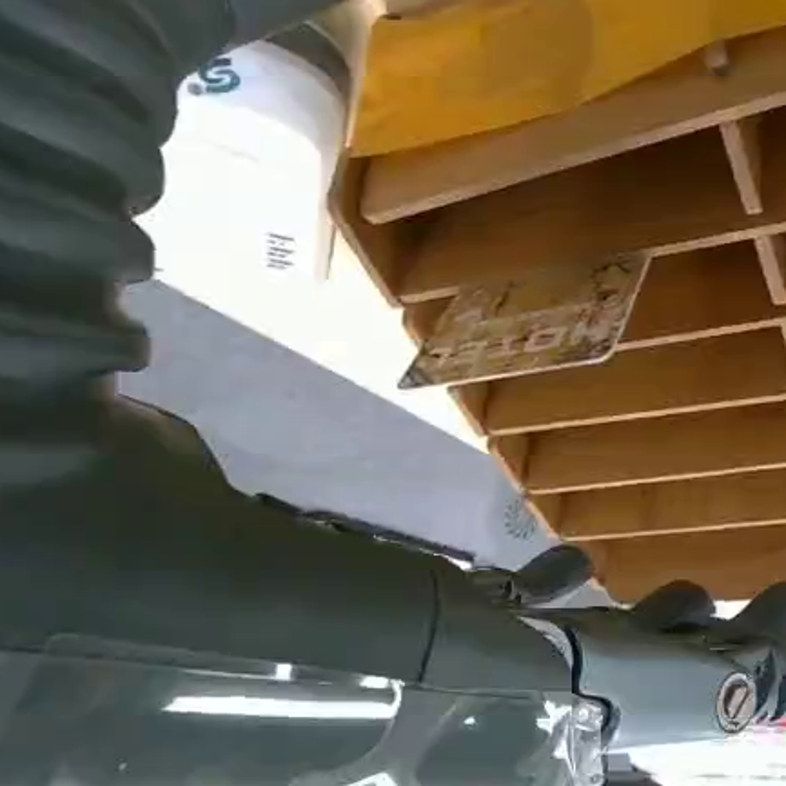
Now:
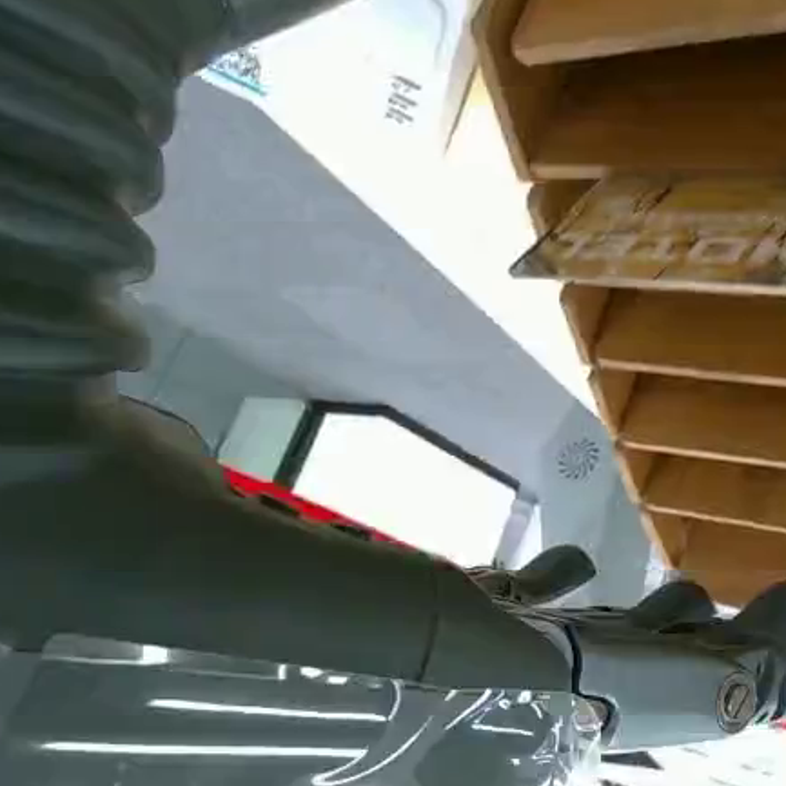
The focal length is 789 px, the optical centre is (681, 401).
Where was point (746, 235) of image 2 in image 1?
[565, 322]
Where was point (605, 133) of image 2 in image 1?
[449, 260]
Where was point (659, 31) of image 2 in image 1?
[469, 186]
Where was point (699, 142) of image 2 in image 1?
[521, 254]
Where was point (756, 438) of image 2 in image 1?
[632, 464]
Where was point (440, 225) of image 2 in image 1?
[334, 340]
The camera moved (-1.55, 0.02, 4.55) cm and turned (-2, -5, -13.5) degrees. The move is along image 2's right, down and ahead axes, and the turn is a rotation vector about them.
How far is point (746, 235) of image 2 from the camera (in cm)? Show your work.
Match in image 1: (565, 322)
Lens distortion: small
Without the rotation = (565, 322) rotated by (2, 5, 13.5) degrees = (658, 278)
Disparity in x = 658 − 746 = -88 px
Pixels from centre = 658 − 681 = -23 px
Depth = (focal length × move right − pixels from centre × move ahead) / disparity = (789 × (-1.55) − (-23) × 4.55) / (-88) = (-1222.95 − (-104.65)) / (-88) = -1118.3 / (-88) = 12.7 cm
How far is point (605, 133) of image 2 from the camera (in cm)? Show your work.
Match in image 1: (449, 260)
Lens distortion: small
Without the rotation = (449, 260) rotated by (2, 5, 13.5) degrees = (562, 193)
Disparity in y = 193 − 133 = 60 px
Pixels from centre = 193 − 401 = -208 px
Depth = (focal length × move down − pixels from centre × move ahead) / disparity = (789 × 0.02 − (-208) × 4.55) / 60 = (15.78 − (-946.4)) / 60 = 962.18 / 60 = 16.0 cm
